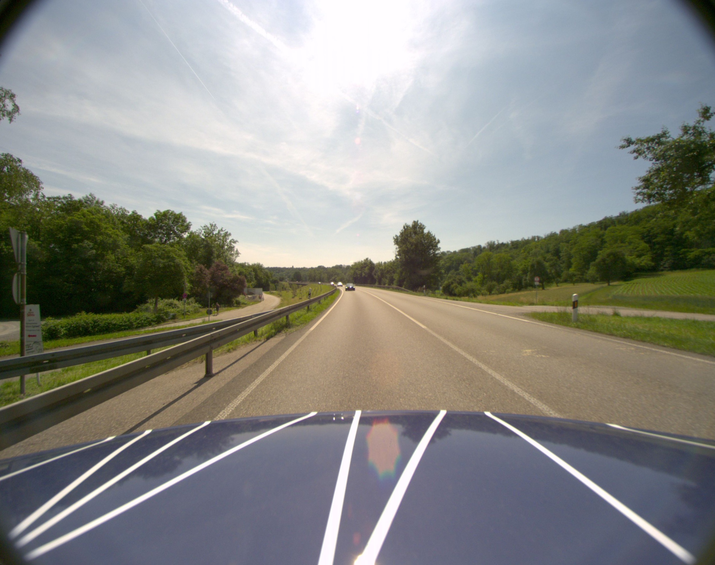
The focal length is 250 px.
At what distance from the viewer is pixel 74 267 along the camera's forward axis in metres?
30.8

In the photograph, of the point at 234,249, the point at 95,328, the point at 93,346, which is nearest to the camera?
the point at 93,346

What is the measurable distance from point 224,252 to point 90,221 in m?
34.2

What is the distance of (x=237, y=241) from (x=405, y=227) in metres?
53.9

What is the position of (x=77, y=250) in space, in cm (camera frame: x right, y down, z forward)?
(-3571, -442, 3187)

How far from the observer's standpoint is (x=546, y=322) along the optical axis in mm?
8831

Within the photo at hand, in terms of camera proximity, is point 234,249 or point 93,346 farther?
point 234,249

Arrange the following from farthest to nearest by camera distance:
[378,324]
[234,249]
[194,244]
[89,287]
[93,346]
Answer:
1. [234,249]
2. [194,244]
3. [89,287]
4. [93,346]
5. [378,324]

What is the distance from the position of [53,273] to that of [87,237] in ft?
19.0

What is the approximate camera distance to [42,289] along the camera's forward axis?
31153mm

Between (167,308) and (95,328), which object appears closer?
(95,328)

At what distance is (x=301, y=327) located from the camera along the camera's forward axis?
31.9ft

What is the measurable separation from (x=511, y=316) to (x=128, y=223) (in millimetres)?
63624

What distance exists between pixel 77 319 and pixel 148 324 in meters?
5.38

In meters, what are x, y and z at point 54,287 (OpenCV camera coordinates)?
(-38.89, 0.33, 32.05)

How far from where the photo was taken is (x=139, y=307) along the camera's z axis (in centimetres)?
3038

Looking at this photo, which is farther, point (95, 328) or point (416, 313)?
point (95, 328)

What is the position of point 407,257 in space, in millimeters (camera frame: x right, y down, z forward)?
(6935, -3901, 35678)

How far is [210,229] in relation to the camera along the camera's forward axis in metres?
66.8

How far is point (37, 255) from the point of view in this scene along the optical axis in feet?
98.4

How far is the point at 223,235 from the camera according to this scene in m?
67.6

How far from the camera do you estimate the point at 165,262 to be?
28.1 meters

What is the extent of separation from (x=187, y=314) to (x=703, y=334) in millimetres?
42775
